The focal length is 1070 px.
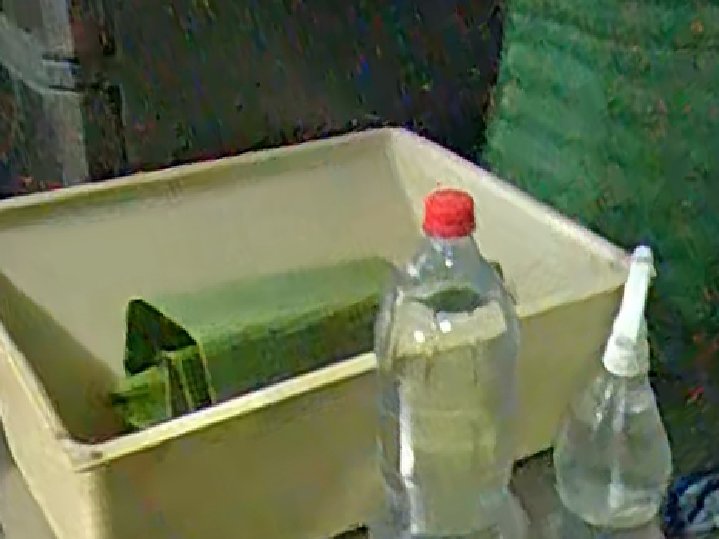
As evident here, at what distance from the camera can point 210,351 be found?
0.804 m

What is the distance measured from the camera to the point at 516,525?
766mm

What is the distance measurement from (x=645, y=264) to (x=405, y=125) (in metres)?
0.360

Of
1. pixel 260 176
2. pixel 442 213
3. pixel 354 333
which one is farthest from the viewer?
pixel 260 176

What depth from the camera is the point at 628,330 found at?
0.748 m

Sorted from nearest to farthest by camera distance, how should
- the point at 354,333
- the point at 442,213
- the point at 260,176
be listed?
the point at 442,213, the point at 354,333, the point at 260,176

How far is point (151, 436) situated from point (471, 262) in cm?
21.9

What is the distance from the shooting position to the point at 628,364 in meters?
0.769

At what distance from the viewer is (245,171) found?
103.8 cm

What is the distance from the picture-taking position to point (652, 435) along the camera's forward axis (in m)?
0.800

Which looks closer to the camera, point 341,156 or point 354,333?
point 354,333

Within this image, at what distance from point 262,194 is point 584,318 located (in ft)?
1.132

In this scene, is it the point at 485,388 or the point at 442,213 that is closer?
the point at 442,213

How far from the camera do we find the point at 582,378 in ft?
2.650

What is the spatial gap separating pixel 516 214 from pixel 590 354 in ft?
0.985

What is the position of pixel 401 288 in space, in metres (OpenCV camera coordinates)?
(0.026, 0.012, 0.662)

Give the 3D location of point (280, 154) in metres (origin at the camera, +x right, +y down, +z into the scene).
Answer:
(-0.075, -0.110, 1.032)

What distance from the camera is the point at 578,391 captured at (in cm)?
78.7

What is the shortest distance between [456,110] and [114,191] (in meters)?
0.342

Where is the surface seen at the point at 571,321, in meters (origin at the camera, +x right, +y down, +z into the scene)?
(0.160, 0.039, 0.802)

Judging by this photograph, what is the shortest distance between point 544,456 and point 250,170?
15.92 inches

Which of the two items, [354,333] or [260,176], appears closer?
[354,333]

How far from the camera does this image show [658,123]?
3.188 feet
